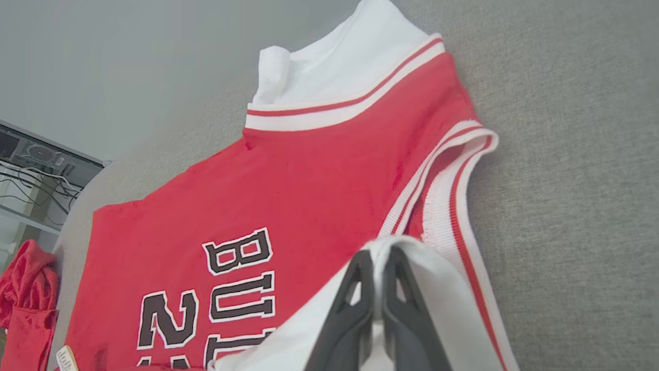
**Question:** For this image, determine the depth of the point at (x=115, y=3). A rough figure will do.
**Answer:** 0.58 meters

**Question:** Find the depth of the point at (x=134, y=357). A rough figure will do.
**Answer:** 0.27 meters

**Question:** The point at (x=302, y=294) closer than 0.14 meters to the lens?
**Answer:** Nope

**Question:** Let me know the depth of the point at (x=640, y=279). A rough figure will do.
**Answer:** 0.10 meters

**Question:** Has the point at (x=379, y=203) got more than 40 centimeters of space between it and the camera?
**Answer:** Nope

